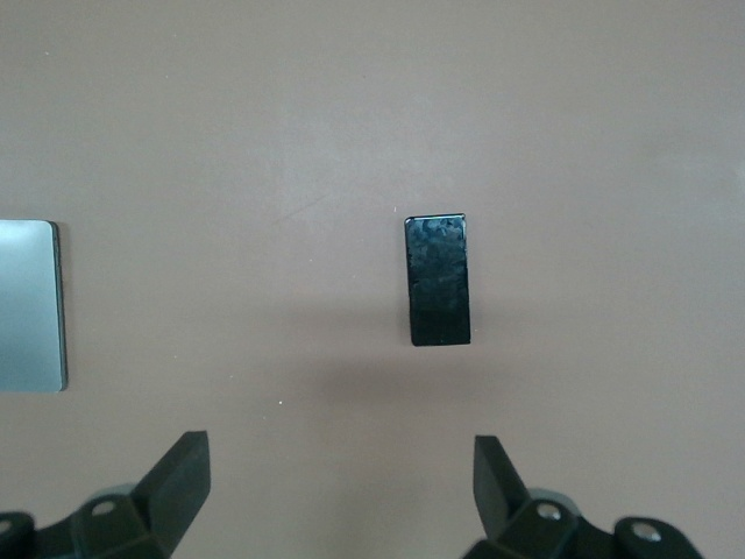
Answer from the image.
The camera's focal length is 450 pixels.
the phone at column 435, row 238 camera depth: 53.6 cm
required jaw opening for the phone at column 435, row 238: 7.0 cm
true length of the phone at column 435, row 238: 15.6 cm
